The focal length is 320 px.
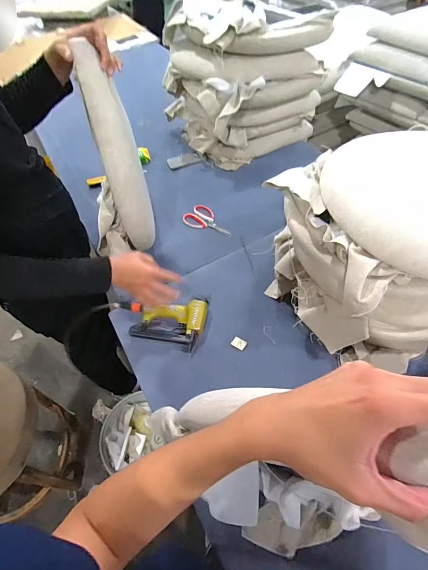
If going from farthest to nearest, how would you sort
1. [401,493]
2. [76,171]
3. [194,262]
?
[76,171]
[194,262]
[401,493]

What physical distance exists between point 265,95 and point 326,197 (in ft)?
2.301

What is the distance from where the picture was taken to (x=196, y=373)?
31.75 inches

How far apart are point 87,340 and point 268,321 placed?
595 millimetres

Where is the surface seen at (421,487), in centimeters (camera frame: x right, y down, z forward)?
(12.8, 12.5, 19.8)

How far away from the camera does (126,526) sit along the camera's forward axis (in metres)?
0.294

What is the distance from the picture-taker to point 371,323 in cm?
70.1

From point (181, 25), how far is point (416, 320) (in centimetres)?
116.2

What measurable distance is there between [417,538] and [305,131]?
4.740 feet

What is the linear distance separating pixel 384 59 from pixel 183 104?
0.824 metres

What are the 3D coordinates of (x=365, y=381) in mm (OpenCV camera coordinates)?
(104, 67, 220)

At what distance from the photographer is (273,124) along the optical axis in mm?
1265

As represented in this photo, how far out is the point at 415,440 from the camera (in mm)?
206

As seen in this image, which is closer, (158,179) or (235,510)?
(235,510)

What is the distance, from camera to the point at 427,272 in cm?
54.8

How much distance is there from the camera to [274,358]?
816 millimetres

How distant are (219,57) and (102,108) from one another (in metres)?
0.516

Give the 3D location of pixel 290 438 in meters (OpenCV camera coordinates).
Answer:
(0.054, 0.108, 0.227)

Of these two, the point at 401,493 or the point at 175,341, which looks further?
the point at 175,341

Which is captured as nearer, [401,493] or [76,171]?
[401,493]

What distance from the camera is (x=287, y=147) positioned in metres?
1.374

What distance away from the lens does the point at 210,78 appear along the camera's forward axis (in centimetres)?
107.9

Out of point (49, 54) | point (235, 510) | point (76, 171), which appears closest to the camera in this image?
point (235, 510)
